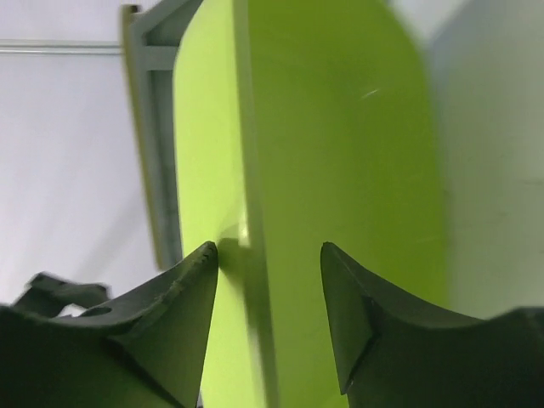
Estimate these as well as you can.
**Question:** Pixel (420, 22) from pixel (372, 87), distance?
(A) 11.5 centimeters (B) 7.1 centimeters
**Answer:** A

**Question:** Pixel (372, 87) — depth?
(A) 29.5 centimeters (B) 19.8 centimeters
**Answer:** A

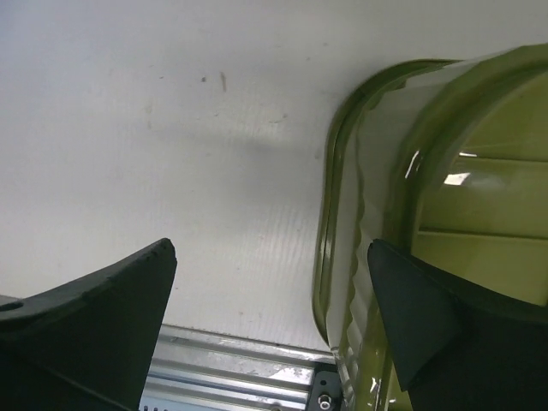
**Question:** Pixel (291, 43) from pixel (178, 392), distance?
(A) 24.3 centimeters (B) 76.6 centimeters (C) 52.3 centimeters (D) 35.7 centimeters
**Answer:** D

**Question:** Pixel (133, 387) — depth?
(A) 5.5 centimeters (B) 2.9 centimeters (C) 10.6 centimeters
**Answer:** C

